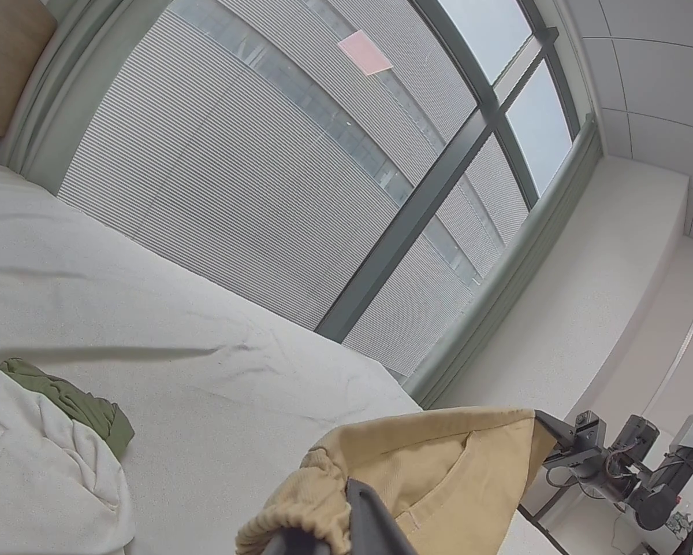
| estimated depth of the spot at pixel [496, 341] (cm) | 200.7 |
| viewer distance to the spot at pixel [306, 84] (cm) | 113.5 |
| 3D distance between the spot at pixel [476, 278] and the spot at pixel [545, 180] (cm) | 102.8 |
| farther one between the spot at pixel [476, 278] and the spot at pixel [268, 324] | spot at pixel [476, 278] |
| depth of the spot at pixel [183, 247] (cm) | 110.0 |
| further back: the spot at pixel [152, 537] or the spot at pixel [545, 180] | spot at pixel [545, 180] |
